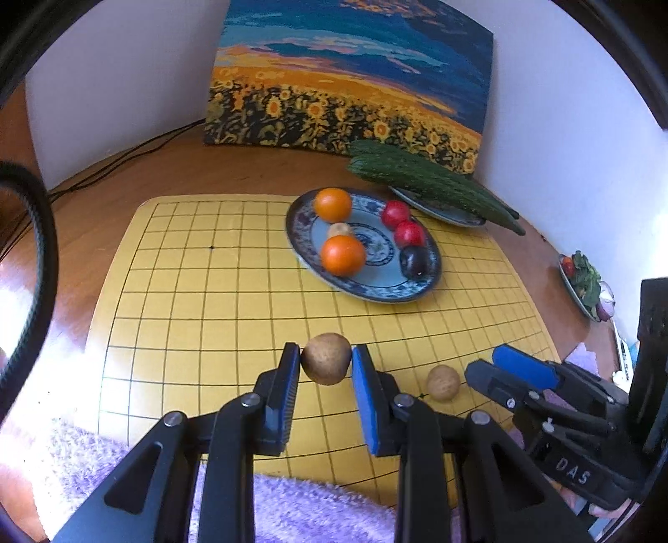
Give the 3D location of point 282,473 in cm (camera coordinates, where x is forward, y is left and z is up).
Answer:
(10.8, 2.1, -10.2)

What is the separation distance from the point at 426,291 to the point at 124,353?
0.736 ft

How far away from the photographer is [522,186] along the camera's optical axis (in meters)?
0.419

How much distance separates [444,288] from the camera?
0.223 m

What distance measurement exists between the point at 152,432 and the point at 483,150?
2.208 ft

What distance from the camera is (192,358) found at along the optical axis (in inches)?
5.40

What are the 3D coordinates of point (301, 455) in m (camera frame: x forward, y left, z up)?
(0.117, 0.012, -0.094)

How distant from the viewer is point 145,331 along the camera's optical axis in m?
0.138

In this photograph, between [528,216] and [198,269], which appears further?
[528,216]

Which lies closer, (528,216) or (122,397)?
(122,397)

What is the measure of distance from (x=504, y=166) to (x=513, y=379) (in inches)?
21.65

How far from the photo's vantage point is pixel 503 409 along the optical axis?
15.4 cm

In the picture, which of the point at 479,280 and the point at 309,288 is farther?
the point at 479,280

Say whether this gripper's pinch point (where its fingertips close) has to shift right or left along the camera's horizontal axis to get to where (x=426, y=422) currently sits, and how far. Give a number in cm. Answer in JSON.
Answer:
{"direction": "right", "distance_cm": 3.2}

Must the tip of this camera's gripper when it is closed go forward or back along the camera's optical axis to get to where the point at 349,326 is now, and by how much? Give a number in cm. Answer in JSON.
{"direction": "forward", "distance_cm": 4.6}

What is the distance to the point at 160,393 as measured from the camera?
0.387ft

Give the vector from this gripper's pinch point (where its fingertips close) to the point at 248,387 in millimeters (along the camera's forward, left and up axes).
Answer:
(5, 43, -25)

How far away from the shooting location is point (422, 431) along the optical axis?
0.204 feet

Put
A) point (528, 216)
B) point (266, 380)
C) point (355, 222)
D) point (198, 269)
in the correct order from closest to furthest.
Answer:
point (266, 380) < point (198, 269) < point (355, 222) < point (528, 216)

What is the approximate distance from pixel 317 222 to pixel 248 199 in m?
0.076

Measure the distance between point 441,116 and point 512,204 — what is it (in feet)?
0.936

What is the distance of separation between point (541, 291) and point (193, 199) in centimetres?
47.4

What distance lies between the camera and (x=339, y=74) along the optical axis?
29.0 cm

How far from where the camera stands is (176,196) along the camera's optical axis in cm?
22.4

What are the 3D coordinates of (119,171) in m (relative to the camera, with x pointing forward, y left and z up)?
(0.251, 0.290, 0.161)

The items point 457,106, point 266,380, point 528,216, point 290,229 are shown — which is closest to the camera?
point 266,380

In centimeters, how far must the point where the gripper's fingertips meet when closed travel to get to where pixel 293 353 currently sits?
2.6
